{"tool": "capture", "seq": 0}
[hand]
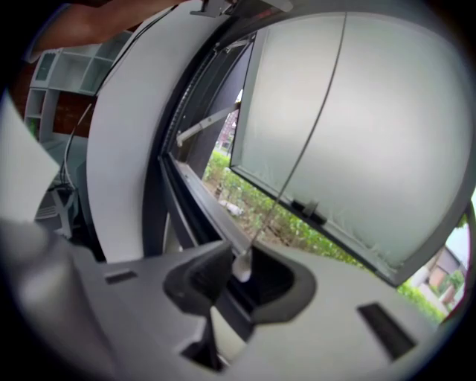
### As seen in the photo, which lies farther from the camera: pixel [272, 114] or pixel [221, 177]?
pixel [221, 177]

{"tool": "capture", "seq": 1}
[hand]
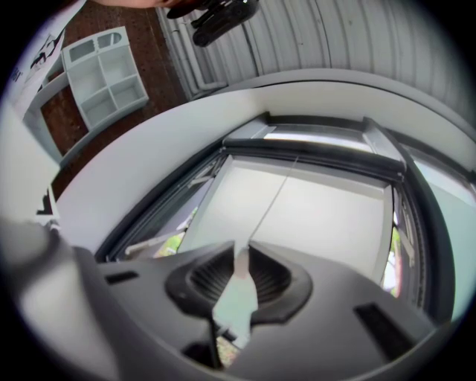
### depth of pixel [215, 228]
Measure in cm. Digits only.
51.0

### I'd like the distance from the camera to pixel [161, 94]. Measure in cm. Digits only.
105.8

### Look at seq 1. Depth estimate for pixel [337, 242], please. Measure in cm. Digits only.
28.8

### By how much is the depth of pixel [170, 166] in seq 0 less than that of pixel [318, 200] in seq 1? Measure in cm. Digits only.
11.0

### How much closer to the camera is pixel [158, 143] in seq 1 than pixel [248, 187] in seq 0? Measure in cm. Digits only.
136.7

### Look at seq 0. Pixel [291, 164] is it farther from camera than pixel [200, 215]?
Yes.

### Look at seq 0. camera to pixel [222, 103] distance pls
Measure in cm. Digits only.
40.9

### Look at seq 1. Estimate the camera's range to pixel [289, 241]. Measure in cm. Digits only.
36.5

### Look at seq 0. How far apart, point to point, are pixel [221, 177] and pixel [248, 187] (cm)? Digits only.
75.4

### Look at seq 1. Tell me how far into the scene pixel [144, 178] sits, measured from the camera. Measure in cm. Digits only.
37.9

